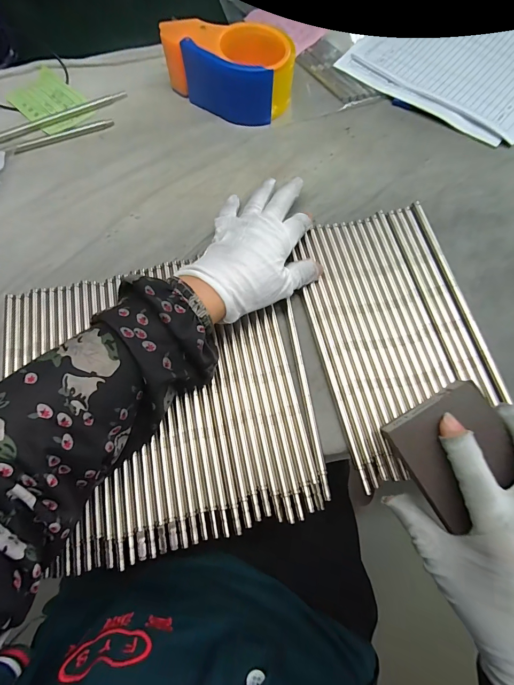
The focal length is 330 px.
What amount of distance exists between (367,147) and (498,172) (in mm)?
139

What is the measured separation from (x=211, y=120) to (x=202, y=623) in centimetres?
48.1

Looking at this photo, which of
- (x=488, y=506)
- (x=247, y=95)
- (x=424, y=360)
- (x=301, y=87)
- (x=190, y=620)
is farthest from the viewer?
(x=301, y=87)

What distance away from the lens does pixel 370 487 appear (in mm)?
253

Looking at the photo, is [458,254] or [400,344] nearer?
[400,344]

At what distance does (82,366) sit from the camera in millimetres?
199

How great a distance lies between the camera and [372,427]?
266 mm

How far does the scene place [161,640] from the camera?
19.7cm

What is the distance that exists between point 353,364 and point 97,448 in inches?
8.00

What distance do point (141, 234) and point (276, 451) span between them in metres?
0.25

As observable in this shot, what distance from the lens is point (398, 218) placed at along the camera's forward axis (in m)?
0.33

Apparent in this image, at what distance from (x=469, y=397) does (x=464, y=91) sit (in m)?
0.37

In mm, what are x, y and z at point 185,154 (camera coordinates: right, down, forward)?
(-80, -212, 375)

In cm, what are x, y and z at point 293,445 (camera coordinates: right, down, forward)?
(2.9, 8.2, 26.5)

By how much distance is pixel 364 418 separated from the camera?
0.27m

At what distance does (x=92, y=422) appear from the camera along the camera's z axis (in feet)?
0.66

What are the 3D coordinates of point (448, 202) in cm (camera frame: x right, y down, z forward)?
(19.7, -14.4, 34.3)

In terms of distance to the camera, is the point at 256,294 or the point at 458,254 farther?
the point at 458,254

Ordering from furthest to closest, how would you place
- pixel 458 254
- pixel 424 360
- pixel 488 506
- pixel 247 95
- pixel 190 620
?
pixel 247 95 → pixel 458 254 → pixel 424 360 → pixel 190 620 → pixel 488 506

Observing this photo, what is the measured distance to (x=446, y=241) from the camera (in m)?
0.33

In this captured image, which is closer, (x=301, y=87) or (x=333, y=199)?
(x=333, y=199)

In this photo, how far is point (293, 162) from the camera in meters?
0.36

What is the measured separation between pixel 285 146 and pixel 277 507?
0.37 m
